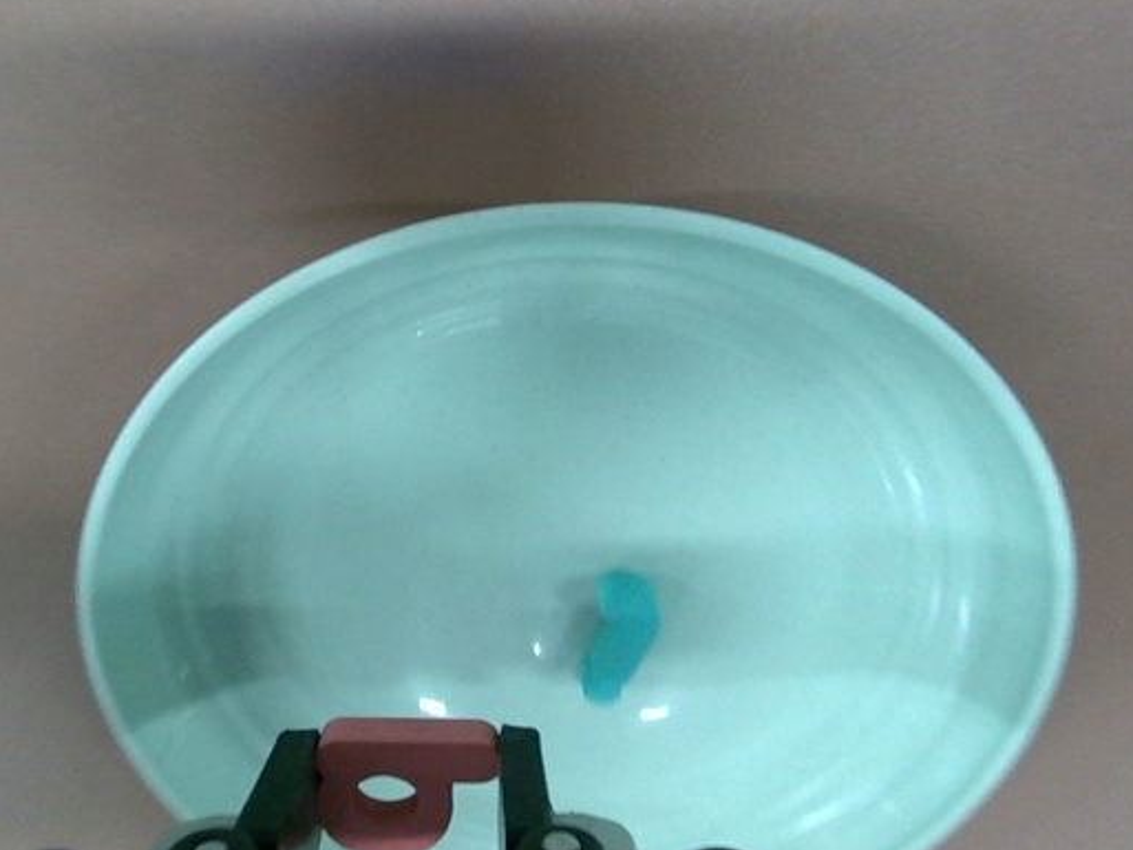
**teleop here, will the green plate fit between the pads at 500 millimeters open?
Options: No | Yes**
Yes

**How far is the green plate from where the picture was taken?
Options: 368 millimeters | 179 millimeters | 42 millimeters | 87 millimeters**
179 millimeters

